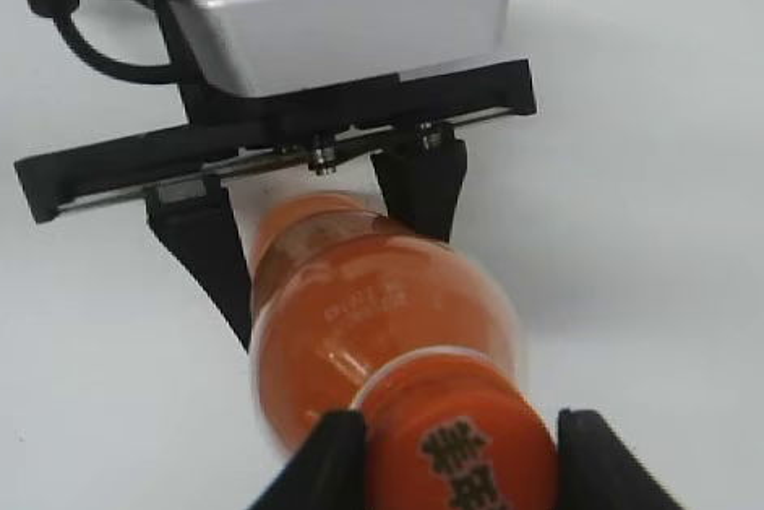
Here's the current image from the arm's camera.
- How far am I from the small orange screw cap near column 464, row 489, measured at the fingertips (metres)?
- 0.016 metres
